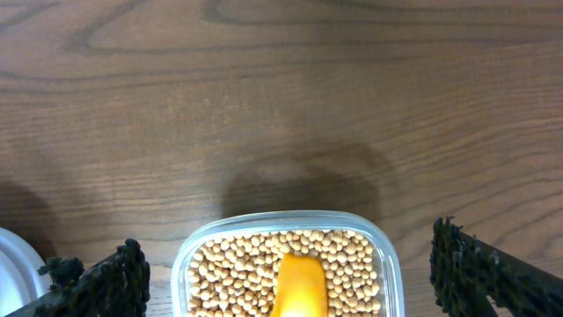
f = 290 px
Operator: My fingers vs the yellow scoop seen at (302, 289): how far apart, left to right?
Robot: Right 15 mm.
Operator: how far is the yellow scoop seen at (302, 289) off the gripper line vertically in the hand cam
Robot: Down 88 mm.
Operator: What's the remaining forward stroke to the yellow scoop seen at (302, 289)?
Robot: 65 mm.
